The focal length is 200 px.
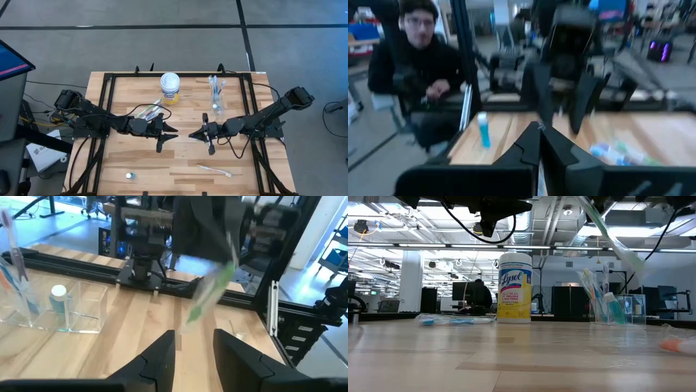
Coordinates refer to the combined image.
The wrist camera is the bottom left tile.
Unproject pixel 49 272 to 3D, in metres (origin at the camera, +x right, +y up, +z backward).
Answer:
(-0.347, 0.061, -0.560)

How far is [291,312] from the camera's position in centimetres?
59.6

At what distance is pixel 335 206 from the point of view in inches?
136.90

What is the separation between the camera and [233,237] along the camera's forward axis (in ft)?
0.516

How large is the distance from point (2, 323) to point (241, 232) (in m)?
0.438

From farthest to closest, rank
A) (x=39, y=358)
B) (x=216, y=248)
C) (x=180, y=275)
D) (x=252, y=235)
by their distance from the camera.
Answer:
(x=180, y=275) → (x=39, y=358) → (x=252, y=235) → (x=216, y=248)

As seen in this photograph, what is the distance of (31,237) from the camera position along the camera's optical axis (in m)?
2.735

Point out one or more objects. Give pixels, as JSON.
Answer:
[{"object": "green toothbrush", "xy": [209, 295]}]

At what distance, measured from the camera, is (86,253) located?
2.336 feet

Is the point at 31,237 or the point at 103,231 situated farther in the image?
the point at 31,237

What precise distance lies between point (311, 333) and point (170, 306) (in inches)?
18.34

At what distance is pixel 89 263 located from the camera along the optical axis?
0.617 m

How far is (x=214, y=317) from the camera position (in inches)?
20.71

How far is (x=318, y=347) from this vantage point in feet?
6.416

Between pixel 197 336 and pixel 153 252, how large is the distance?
0.807 ft

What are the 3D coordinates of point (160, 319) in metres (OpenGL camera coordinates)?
(-0.031, -0.061, -0.476)

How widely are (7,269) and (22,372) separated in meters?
0.174

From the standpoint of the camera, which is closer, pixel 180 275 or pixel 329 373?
pixel 180 275
